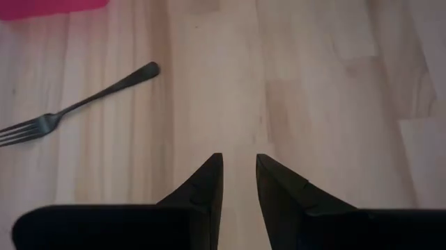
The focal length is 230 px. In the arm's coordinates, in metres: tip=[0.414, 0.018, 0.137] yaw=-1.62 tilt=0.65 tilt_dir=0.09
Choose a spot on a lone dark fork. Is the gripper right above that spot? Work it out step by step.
Lone dark fork: at (70, 107)
Going straight down, the gripper lands at: (249, 181)
Gap right in the image: about -0.215 m
Gap up in the image: about 0.091 m
Image right, in the arm's axes = (cos(yaw), sin(yaw)) = (cos(-1.62), sin(-1.62)) = (-0.049, -0.999)
Image up, in the arm's axes = (-sin(yaw), cos(yaw)) = (0.999, -0.049)
Move = gap right * image right + gap up * image up = -0.215 * (-0.049, -0.999) + 0.091 * (0.999, -0.049) = (0.101, 0.210) m
Goal = tip + move = (0.414, 0.018) + (0.101, 0.210) = (0.515, 0.228) m
Distance to move = sqrt(0.101^2 + 0.210^2) = 0.233 m
Lined up (within 0.02 m)? 0.233 >= 0.02, so no
